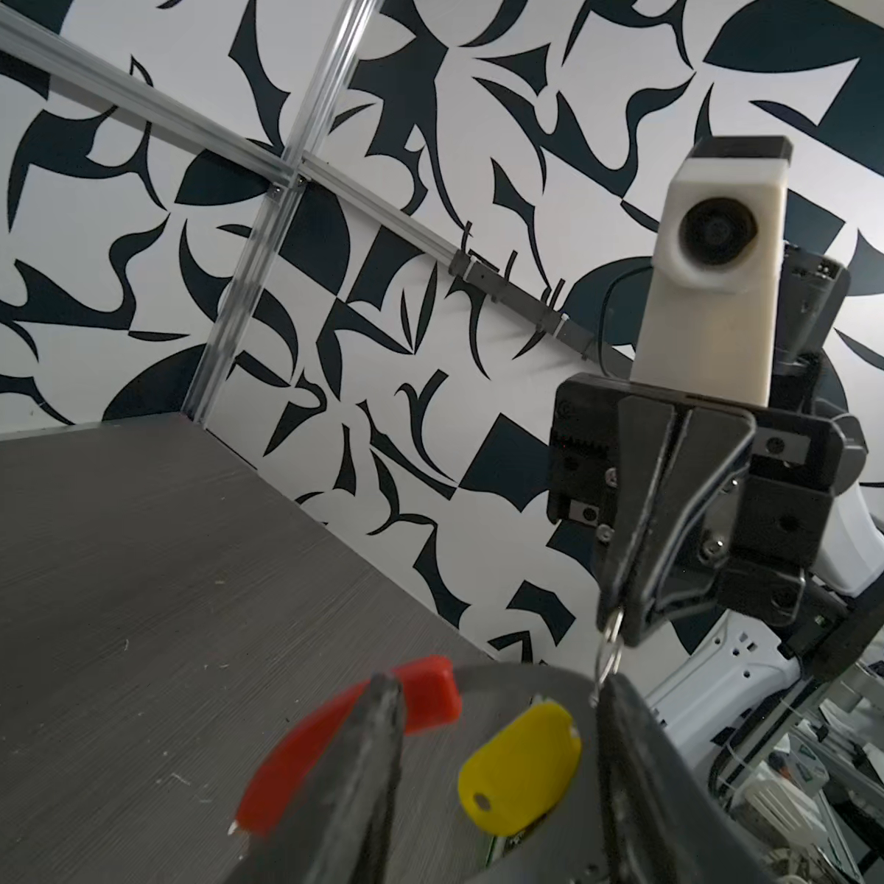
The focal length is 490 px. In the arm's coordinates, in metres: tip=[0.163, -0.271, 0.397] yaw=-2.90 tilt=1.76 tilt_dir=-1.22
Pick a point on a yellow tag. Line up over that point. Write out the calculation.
Yellow tag: pixel (513, 778)
Spot straight below the gripper: below the picture
Gap right in the picture: about 0.018 m
Gap up in the picture: about 0.012 m
Picture right, in the arm's axes = (cos(yaw), sin(yaw)) = (cos(-2.90), sin(-2.90)) = (-0.971, -0.239)
Picture up, in the arm's axes = (-sin(yaw), cos(yaw)) = (0.239, -0.971)
Move = gap right * picture right + gap up * picture up = 0.018 * (-0.971, -0.239) + 0.012 * (0.239, -0.971) = (-0.015, -0.016) m
Goal = tip + move = (0.163, -0.271) + (-0.015, -0.016) = (0.148, -0.287) m
Length of the move = sqrt((-0.015)^2 + (-0.016)^2) = 0.022 m
Lined up already (within 0.02 m)? 0.022 >= 0.02, so no
